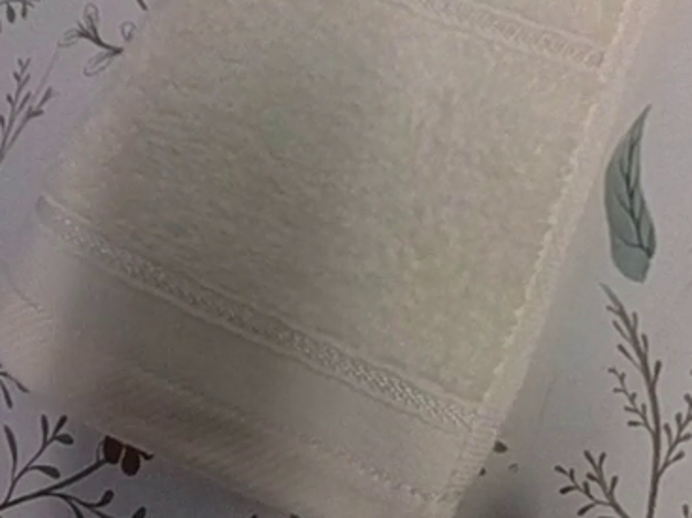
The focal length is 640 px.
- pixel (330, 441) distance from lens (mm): 129
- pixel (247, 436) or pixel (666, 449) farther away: pixel (247, 436)
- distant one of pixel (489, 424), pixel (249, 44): pixel (249, 44)
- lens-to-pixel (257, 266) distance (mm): 136
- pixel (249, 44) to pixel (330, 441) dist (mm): 89
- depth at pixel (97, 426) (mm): 148
